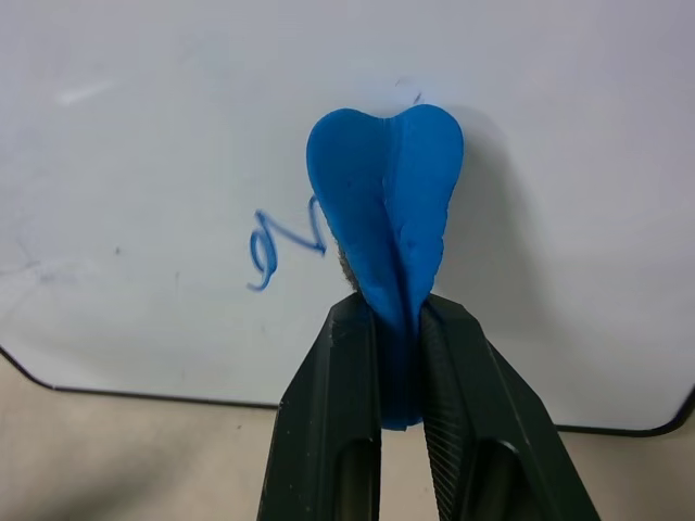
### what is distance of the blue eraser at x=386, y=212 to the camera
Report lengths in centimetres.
9.2 cm

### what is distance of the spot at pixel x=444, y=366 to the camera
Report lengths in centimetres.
6.9 cm

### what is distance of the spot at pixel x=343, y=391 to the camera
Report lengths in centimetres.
6.5 cm

